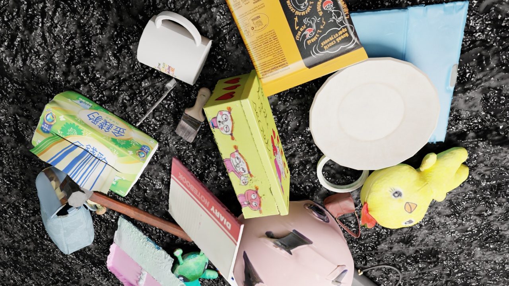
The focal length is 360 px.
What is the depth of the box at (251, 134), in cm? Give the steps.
Edges: (225, 78), (277, 214)
Actual size parallel to the image plane ≈ 24.2 cm
Size in the image = √((277 − 225)² + (214 − 78)²) = 146 px
Depth = focal length × actual size / size in the image = 360 × 24.2 / 146 = 59.7 cm
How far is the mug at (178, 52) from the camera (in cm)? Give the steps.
Edges: (143, 31), (206, 59)
Actual size parallel to the image plane ≈ 10.3 cm
Size in the image = √((206 − 143)² + (59 − 31)²) = 69 px
Depth = focal length × actual size / size in the image = 360 × 10.3 / 69 = 53.7 cm
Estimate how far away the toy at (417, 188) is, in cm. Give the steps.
Edges: (361, 209), (468, 175)
Actual size parallel to the image plane ≈ 19.3 cm
Size in the image = √((468 − 361)² + (209 − 175)²) = 112 px
Depth = focal length × actual size / size in the image = 360 × 19.3 / 112 = 62.0 cm
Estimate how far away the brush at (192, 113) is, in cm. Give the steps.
Edges: (208, 89), (181, 137)
Actual size parallel to the image plane ≈ 9.5 cm
Size in the image = √((208 − 181)² + (137 − 89)²) = 55 px
Depth = focal length × actual size / size in the image = 360 × 9.5 / 55 = 62.2 cm
